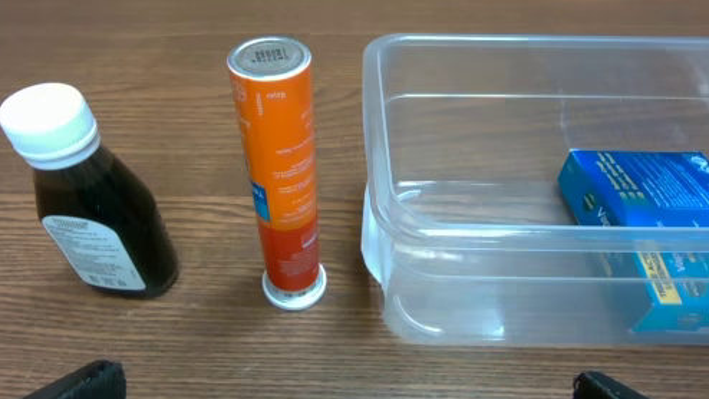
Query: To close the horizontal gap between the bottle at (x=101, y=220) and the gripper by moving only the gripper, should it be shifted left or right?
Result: left
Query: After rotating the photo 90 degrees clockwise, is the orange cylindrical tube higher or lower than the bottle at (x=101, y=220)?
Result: lower
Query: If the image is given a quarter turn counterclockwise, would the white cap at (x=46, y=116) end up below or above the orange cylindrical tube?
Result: below
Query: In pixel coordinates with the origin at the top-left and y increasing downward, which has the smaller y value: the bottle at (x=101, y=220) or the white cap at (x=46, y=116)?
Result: the white cap
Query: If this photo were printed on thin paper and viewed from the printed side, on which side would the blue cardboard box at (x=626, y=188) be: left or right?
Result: right
